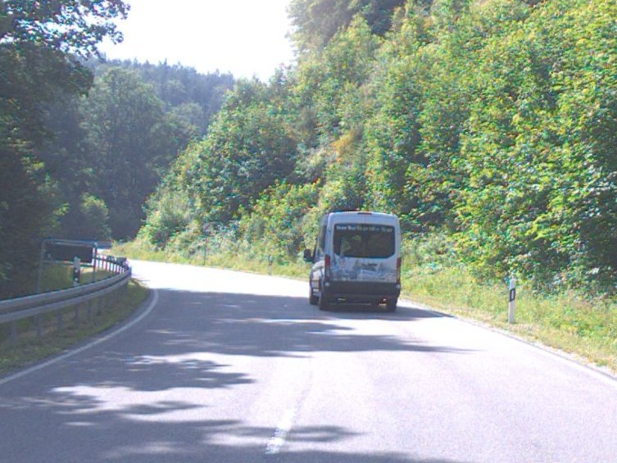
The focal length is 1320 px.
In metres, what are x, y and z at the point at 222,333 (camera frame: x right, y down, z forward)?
(-1.59, 1.84, 25.35)

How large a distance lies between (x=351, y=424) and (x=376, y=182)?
63.3 m

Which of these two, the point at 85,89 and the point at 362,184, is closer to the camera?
the point at 85,89

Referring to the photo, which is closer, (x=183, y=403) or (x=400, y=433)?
(x=400, y=433)

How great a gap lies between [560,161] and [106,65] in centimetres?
2062

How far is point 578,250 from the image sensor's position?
33626 millimetres

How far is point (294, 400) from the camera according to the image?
13995 mm

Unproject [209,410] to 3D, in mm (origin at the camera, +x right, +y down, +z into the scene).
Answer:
(-966, 1674, 13233)

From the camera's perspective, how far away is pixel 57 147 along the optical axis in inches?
1898

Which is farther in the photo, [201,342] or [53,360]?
[201,342]

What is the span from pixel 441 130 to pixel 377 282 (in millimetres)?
27188

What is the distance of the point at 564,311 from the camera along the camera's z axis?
30.2 m

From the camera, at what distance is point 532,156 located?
38.5 meters

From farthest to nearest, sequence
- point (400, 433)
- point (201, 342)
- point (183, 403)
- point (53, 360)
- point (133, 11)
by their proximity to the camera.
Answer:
1. point (133, 11)
2. point (201, 342)
3. point (53, 360)
4. point (183, 403)
5. point (400, 433)

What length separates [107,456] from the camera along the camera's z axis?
1033 centimetres

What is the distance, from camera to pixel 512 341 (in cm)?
2325

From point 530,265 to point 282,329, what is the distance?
17.4 meters

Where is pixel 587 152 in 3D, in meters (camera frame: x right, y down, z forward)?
(7.21, -1.98, 33.90)

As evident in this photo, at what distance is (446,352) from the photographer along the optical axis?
2030 cm

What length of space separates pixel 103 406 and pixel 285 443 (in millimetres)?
3434

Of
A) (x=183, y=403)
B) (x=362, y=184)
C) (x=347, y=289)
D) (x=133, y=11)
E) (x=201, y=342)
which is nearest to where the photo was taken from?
(x=183, y=403)

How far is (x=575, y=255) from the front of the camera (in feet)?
121

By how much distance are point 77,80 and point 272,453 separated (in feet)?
128
